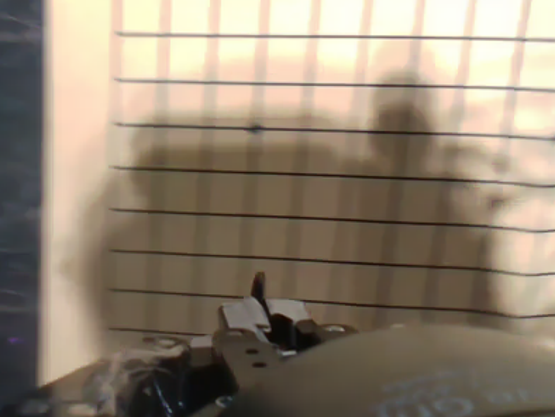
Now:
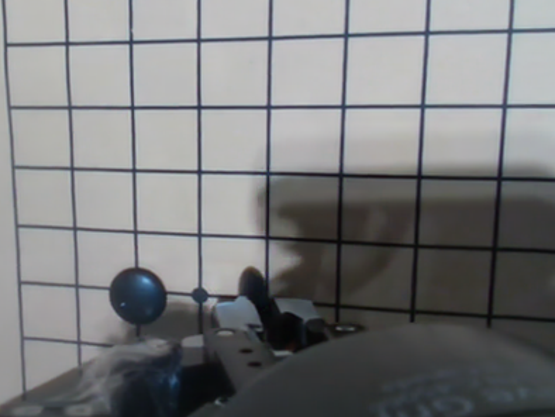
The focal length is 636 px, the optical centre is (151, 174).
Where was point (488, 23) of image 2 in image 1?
[429, 218]
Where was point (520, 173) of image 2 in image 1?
[443, 305]
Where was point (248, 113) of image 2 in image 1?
[279, 262]
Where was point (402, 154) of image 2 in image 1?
[374, 291]
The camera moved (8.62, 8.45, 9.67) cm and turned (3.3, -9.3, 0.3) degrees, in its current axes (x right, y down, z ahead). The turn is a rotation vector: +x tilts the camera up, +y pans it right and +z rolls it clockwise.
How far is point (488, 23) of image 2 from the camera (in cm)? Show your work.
In image 1: (429, 218)
Lens distortion: small
Corrected for the turn = (429, 218) rotated by (-3.3, 9.3, -0.3) degrees = (565, 259)
Parallax in y = 259 − 23 = 236 px
Pixels from centre = 259 − 174 = 85 px
Depth = (focal length × move down − pixels from centre × move ahead) ÷ parallax = (636 × 8.45 − 85 × 9.67) ÷ 236 = (5374.2 − 821.95) ÷ 236 = 4552.25 ÷ 236 = 19.3 cm
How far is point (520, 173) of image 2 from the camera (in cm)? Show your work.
In image 1: (443, 305)
Lens distortion: small
Corrected for the turn = (443, 305) rotated by (-3.3, 9.3, -0.3) degrees = (586, 356)
Parallax in y = 356 − 173 = 183 px
Pixels from centre = 356 − 174 = 182 px
Depth = (focal length × move down − pixels from centre × move ahead) ÷ parallax = (636 × 8.45 − 182 × 9.67) ÷ 183 = (5374.2 − 1759.94) ÷ 183 = 3614.26 ÷ 183 = 19.8 cm
